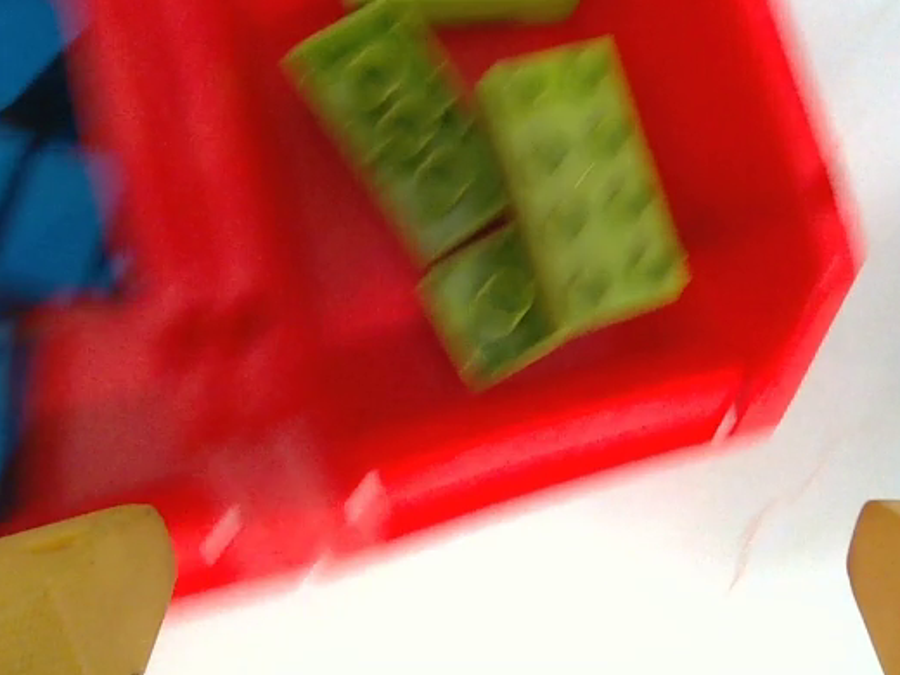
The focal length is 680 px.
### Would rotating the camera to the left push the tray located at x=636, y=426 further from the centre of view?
yes

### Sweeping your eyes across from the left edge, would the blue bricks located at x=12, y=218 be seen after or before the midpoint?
before

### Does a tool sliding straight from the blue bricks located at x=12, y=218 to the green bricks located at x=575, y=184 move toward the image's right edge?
yes

